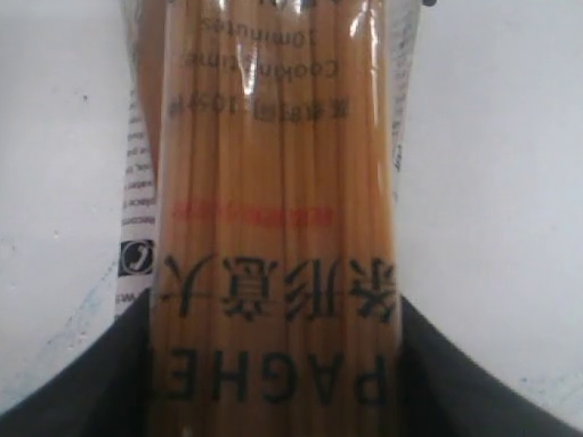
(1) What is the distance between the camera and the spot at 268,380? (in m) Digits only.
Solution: 0.08
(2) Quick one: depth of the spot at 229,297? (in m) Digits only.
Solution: 0.08
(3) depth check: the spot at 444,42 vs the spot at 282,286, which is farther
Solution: spot at 444,42
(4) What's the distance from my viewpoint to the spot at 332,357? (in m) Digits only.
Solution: 0.08
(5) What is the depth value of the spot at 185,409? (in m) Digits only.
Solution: 0.08
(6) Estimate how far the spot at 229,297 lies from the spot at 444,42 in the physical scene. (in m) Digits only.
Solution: 0.12
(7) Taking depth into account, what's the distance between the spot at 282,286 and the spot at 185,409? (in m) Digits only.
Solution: 0.02
